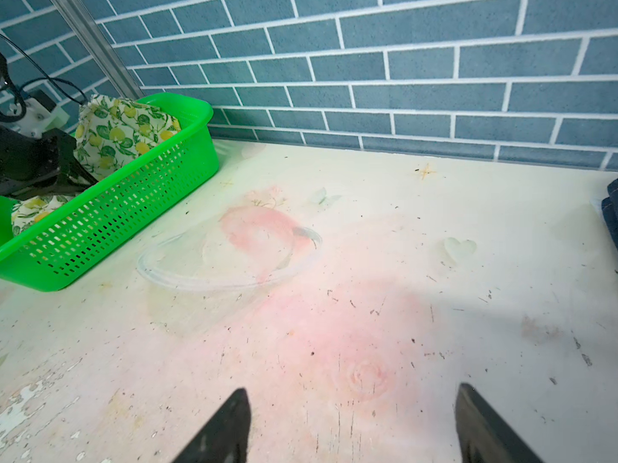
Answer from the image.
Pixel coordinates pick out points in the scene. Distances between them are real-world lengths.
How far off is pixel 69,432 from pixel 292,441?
0.228 metres
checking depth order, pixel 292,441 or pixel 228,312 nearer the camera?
pixel 292,441
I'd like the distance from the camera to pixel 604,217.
0.255 metres
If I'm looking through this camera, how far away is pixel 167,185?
0.492 metres
